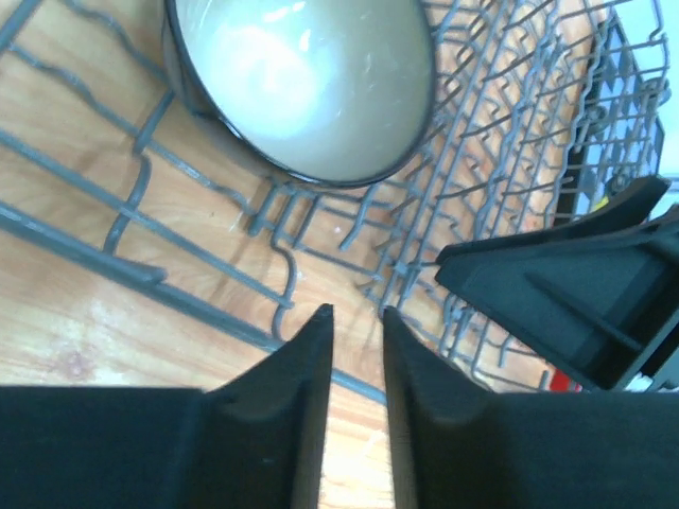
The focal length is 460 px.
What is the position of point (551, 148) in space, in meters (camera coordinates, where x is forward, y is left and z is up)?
(0.502, -0.237, 0.118)

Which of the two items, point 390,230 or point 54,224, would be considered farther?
point 390,230

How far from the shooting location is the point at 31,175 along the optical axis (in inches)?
7.33

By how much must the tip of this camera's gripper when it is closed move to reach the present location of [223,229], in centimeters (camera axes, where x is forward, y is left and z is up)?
(9.5, 6.6, 3.3)

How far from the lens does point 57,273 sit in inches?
7.68

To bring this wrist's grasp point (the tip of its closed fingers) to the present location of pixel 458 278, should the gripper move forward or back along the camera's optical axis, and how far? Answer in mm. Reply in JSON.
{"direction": "forward", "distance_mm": 39}

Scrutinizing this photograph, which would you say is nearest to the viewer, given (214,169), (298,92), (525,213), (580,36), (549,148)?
(298,92)

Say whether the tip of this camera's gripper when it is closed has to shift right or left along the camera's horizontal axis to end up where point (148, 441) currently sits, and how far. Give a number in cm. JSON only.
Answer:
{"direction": "left", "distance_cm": 2.3}

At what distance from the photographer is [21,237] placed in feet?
0.61

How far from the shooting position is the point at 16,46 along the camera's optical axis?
0.591 feet

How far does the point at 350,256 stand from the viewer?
12.09 inches

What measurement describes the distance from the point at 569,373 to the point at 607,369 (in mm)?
15

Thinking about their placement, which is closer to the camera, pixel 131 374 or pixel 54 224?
pixel 54 224

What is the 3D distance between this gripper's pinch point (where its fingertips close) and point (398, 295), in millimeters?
198

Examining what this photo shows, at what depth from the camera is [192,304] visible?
0.24 m

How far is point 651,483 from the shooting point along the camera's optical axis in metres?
0.03

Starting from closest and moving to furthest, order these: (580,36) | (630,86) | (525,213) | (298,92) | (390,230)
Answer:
1. (298,92)
2. (390,230)
3. (525,213)
4. (580,36)
5. (630,86)

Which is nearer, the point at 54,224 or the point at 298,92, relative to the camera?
the point at 54,224

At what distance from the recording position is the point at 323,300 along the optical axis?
0.963 feet

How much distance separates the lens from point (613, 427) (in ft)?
0.11

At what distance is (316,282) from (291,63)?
0.428 ft

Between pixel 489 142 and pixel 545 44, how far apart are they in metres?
0.15

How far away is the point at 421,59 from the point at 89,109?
147 mm

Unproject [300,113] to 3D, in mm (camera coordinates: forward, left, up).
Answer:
(210, 17, 64)

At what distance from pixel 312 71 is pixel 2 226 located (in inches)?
5.68

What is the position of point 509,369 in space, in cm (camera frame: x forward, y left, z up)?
(47.3, -18.0, -12.1)

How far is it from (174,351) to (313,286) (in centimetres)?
9.2
